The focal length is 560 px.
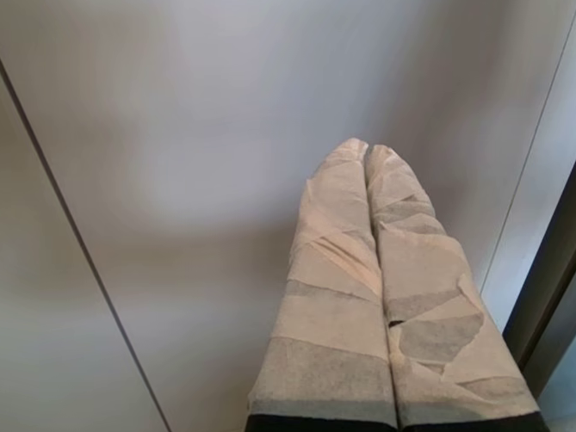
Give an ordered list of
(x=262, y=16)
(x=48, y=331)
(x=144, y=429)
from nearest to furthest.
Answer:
1. (x=262, y=16)
2. (x=48, y=331)
3. (x=144, y=429)

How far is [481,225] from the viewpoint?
65.8 cm

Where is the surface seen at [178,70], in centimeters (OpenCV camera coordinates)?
(-8.3, -10.9, 42.0)

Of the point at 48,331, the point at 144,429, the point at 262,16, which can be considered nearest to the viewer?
the point at 262,16

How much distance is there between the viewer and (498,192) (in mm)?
617

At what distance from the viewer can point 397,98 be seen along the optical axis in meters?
0.486

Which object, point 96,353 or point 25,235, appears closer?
point 25,235

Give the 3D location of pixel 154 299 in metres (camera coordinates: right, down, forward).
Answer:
(-0.144, 0.088, 0.612)

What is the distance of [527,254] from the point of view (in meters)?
0.726

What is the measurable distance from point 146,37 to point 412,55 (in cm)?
21.0

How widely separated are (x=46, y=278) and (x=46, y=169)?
0.450 feet

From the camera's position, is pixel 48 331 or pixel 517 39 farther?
pixel 48 331

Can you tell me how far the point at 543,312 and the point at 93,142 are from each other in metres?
0.663

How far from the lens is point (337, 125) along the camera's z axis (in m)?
0.493

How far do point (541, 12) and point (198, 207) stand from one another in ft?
1.125

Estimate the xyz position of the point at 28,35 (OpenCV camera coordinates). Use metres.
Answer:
(-0.173, -0.120, 0.376)

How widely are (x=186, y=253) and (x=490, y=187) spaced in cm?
33.1

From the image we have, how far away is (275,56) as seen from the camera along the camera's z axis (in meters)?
0.429

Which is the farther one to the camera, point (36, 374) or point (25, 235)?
point (36, 374)

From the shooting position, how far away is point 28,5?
14.24 inches

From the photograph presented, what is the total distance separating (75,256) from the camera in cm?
53.5

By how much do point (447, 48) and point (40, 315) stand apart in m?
0.470

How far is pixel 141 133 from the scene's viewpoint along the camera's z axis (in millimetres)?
454
